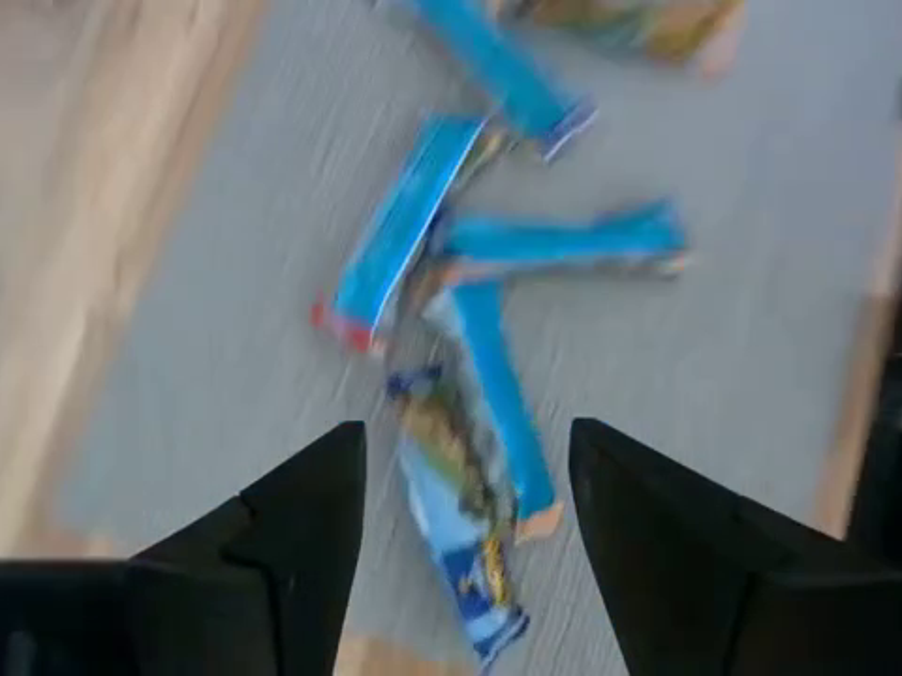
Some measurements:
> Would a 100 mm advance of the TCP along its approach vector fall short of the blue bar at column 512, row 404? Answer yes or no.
yes
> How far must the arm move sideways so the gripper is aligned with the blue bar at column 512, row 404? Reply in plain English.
Lining my fingers up with the blue bar at column 512, row 404 takes a sideways move of 1.3 in to the right.
